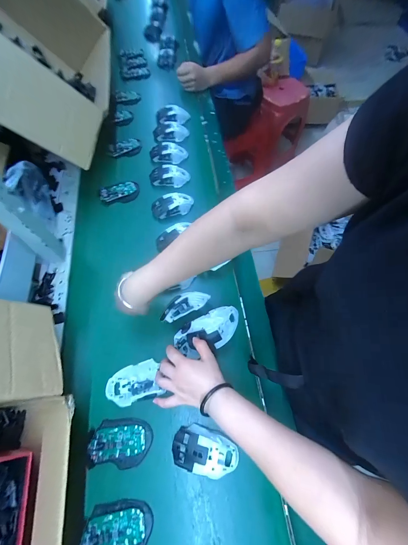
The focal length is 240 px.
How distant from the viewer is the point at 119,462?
0.423 m

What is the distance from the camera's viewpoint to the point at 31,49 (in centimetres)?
70.0

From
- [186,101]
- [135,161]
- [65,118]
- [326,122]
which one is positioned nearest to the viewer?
[65,118]

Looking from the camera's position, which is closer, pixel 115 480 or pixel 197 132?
pixel 115 480

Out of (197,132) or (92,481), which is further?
(197,132)

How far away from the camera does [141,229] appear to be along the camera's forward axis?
2.369 ft

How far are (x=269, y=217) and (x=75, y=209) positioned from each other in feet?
1.891

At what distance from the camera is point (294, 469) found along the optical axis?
0.906 ft

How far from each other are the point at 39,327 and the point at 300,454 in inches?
17.37

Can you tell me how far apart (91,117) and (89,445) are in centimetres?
73.7

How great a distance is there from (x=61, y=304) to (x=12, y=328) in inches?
6.60

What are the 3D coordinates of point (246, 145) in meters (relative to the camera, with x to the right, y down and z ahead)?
(0.263, -0.790, 1.488)

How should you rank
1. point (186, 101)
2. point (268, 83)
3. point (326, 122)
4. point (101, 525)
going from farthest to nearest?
point (326, 122)
point (268, 83)
point (186, 101)
point (101, 525)

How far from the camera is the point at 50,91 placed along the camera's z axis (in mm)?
537

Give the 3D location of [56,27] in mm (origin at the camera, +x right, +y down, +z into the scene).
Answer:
(-542, -896, 876)

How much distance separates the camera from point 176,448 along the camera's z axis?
1.399 ft

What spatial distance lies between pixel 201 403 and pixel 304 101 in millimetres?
1735

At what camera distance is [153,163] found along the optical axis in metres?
0.741

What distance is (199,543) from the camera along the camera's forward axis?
1.250ft

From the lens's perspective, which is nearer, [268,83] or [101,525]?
[101,525]

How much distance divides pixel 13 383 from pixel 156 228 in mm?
513

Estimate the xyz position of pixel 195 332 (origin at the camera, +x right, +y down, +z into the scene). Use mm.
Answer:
(-17, 116, 461)

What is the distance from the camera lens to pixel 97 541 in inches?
14.73
